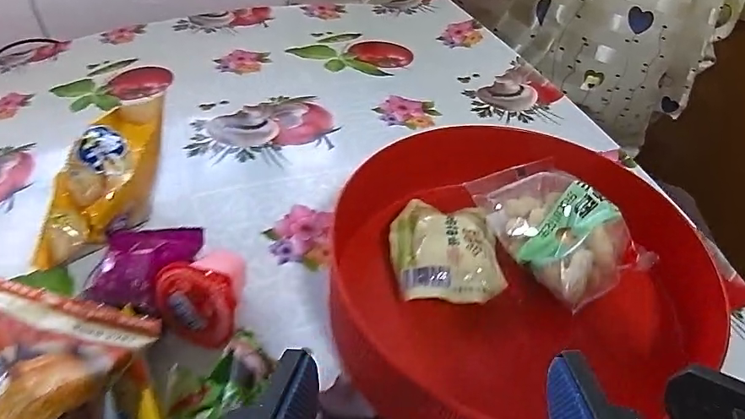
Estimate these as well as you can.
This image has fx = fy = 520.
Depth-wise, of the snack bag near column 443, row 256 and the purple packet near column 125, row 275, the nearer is the purple packet.
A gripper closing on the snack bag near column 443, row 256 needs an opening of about 5.7 centimetres.
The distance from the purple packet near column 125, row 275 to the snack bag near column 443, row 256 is 16.5 centimetres.
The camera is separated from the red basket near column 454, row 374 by 24.6 centimetres.
